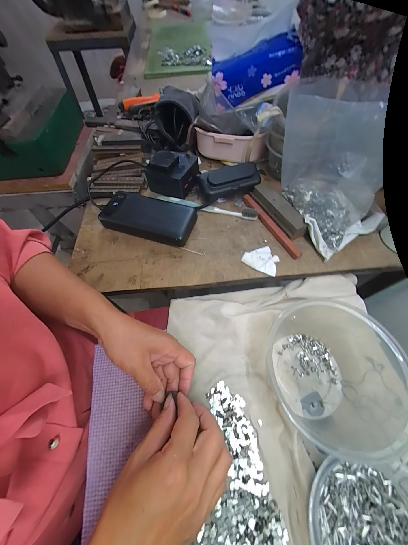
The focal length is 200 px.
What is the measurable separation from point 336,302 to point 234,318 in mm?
124

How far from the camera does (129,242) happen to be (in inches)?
13.20

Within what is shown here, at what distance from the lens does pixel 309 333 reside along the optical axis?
11.19 inches

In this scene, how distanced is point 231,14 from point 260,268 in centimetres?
89.1

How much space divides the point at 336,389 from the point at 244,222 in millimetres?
271

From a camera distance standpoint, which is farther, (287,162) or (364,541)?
(287,162)

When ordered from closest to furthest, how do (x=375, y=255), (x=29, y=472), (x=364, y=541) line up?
(x=364, y=541) < (x=29, y=472) < (x=375, y=255)

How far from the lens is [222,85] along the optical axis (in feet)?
1.106

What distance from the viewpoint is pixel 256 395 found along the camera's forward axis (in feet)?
0.812

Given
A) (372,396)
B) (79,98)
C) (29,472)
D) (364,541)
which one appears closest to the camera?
(364,541)

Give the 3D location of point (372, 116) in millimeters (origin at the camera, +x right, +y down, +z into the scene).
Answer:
(232, -214, 275)

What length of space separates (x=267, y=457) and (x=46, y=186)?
0.645m

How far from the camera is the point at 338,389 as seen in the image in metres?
0.255

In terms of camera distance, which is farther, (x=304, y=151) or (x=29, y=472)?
(x=304, y=151)

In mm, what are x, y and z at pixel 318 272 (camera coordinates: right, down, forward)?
(171, -1, 298)

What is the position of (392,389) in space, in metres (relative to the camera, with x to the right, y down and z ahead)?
(0.237, 0.147, 0.252)

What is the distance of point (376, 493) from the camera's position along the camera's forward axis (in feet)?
0.628

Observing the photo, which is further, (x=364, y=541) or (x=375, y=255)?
(x=375, y=255)

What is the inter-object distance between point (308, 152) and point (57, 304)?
40.7 centimetres

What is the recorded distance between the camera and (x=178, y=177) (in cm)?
33.9

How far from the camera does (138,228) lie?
32.1cm

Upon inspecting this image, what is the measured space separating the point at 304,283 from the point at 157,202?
0.278m

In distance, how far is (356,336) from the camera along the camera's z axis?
280mm
